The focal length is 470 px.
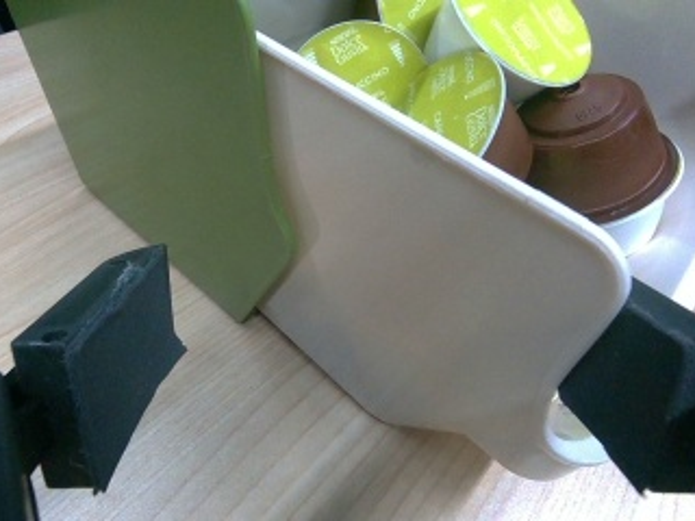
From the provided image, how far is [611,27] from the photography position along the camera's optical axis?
0.566 feet

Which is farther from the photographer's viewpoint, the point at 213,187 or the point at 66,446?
the point at 213,187

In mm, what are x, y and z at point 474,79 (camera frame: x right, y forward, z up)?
(34, 129, 48)

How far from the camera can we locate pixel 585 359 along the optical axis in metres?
0.08

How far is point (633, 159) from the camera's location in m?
0.15

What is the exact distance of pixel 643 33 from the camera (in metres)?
0.17

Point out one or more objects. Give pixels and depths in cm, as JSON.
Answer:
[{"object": "sleeve", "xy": [163, 131], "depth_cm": 13.3}, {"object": "drawer wall", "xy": [424, 283], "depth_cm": 8.9}]

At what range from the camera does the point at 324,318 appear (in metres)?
0.15

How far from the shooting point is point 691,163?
0.18 meters

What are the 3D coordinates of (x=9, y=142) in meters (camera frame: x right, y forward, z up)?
(-0.188, 0.245, 0.066)

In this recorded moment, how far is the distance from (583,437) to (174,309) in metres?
0.15

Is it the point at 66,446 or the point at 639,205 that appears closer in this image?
the point at 66,446

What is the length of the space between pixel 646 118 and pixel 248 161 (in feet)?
0.39

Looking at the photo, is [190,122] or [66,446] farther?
[190,122]

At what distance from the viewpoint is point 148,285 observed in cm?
8.7

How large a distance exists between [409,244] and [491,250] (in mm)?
16

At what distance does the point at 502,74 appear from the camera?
128mm
